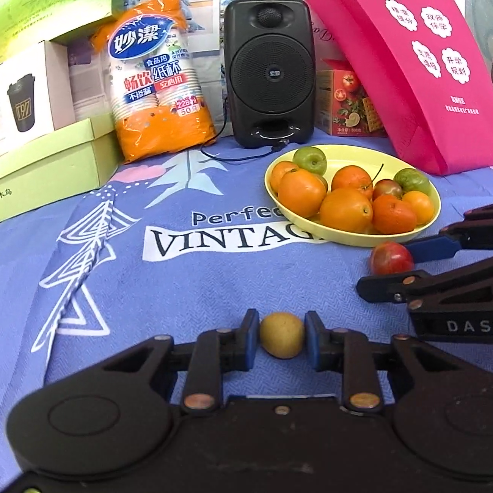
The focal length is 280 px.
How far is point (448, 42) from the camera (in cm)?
32.4
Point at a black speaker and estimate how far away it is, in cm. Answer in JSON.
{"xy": [269, 48], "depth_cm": 29.5}
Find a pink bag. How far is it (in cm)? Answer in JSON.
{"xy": [414, 55], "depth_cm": 29.7}
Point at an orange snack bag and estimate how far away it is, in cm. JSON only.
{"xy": [159, 108], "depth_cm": 32.7}
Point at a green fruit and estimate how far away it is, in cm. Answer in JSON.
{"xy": [309, 158], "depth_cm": 26.7}
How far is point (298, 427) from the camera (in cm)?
5.2
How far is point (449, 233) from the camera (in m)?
0.163
